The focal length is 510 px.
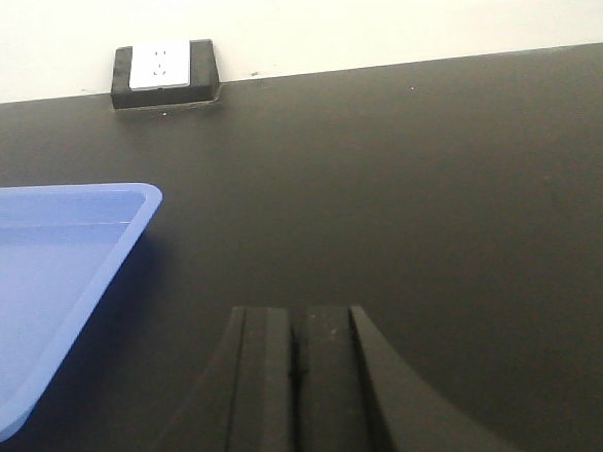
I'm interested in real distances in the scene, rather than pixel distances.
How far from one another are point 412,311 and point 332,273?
6.5 centimetres

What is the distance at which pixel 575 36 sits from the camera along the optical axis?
77.6 centimetres

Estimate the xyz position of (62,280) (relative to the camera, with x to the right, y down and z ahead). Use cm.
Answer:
(-18.2, 4.2, 38.9)

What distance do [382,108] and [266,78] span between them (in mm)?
211

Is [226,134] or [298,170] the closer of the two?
[298,170]

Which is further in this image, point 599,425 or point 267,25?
point 267,25

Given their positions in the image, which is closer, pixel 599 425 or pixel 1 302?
pixel 599 425

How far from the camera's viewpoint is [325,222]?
421 millimetres

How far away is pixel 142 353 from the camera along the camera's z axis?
0.32 m

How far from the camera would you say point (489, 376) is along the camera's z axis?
0.28 meters

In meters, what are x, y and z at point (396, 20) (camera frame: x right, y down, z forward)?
(0.143, -0.312, 0.762)

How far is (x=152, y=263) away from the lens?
0.39 metres

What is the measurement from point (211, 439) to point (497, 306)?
28.6 centimetres

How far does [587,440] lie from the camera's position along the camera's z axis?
9.65 inches

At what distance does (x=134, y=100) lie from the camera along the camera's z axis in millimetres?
710

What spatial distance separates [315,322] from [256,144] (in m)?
0.48

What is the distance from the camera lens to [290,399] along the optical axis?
83 mm

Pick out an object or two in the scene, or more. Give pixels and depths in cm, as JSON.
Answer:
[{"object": "blue tray", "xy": [29, 277], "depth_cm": 39.5}]
